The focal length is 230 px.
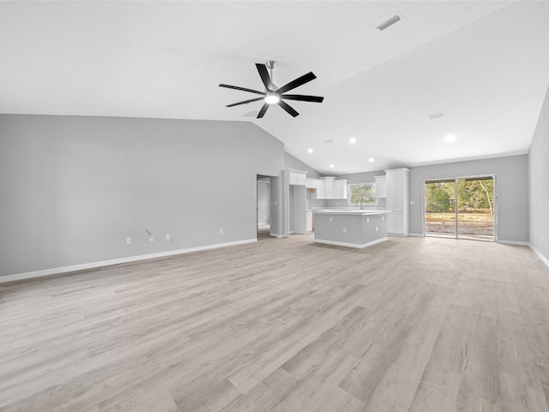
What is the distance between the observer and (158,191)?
5.16 m

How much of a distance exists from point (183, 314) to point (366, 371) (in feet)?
5.89

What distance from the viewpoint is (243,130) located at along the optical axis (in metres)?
6.62

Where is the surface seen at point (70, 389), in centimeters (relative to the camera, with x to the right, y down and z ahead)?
(-126, 114, 146)

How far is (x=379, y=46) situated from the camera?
3.08 meters

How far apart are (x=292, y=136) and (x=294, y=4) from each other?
16.8 feet

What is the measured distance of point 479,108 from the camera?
454cm

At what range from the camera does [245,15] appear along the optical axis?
2457mm

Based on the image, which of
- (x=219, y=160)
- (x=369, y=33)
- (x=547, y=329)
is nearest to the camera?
(x=547, y=329)

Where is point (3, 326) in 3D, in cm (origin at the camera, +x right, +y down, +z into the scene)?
(-261, 117, 231)

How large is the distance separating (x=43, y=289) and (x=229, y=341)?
10.5 feet

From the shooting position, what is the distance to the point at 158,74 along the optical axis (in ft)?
11.1

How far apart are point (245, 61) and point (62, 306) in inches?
153

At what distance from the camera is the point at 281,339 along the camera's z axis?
6.16 ft

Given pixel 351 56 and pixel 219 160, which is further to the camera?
pixel 219 160

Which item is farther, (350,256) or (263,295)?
(350,256)

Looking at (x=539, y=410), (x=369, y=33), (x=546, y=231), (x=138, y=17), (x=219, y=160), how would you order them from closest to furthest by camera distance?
(x=539, y=410)
(x=138, y=17)
(x=369, y=33)
(x=546, y=231)
(x=219, y=160)

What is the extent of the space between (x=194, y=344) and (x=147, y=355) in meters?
0.33

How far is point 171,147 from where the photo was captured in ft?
17.5

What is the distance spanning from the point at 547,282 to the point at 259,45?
200 inches

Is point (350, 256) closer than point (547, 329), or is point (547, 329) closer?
point (547, 329)

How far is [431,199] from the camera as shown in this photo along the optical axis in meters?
7.71

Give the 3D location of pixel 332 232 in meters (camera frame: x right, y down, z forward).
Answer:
(1.61, 0.74, 6.22)
